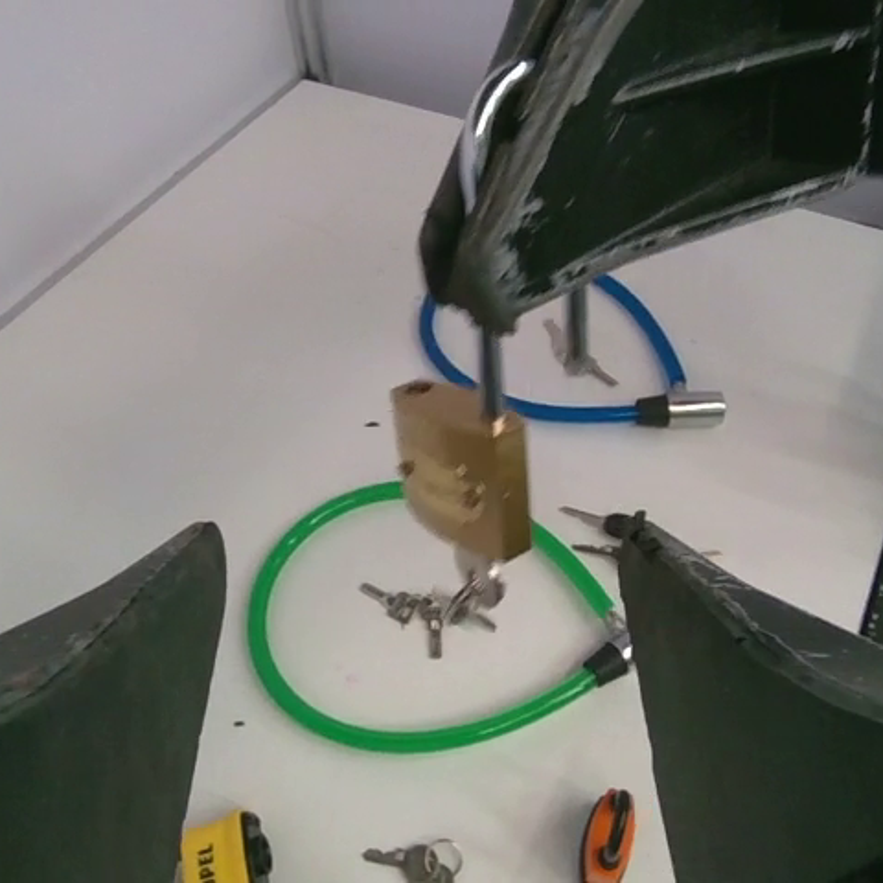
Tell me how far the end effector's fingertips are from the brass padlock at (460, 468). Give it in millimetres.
The straight-line distance between the gripper tips and the brass padlock at (460, 468) is 19 millimetres.
